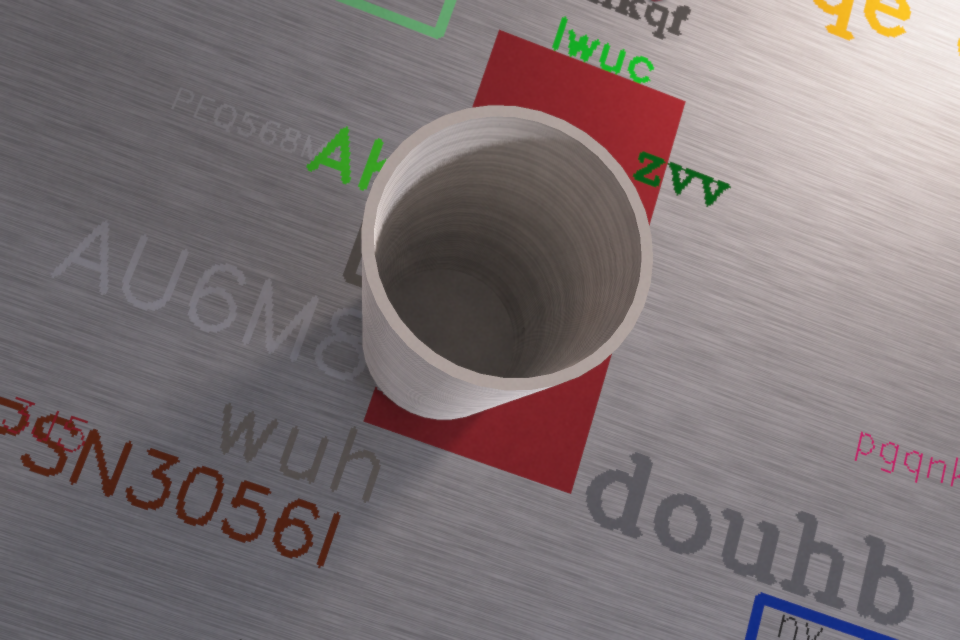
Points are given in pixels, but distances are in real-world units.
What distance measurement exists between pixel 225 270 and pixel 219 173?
0.032 meters

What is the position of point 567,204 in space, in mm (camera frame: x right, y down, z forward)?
(24, -31, 359)

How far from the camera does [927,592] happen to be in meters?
0.433

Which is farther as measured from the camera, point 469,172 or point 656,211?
point 656,211

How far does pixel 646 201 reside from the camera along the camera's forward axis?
448 mm

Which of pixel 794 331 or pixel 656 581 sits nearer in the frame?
pixel 656 581

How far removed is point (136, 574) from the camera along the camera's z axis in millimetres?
387

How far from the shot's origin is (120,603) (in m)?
0.385

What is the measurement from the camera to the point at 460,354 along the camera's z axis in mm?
418

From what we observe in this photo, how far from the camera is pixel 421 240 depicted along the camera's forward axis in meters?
0.395

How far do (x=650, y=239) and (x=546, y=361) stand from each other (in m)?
0.059

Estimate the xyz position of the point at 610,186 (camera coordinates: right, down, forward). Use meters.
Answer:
(0.033, -0.034, 0.337)

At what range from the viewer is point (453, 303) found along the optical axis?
1.384 ft

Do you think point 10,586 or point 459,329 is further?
point 459,329

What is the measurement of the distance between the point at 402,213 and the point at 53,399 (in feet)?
0.407

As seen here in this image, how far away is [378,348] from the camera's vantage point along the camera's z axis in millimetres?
359

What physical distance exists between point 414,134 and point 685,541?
0.172m

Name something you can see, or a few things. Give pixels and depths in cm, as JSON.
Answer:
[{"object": "cup", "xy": [498, 261], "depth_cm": 40.8}]
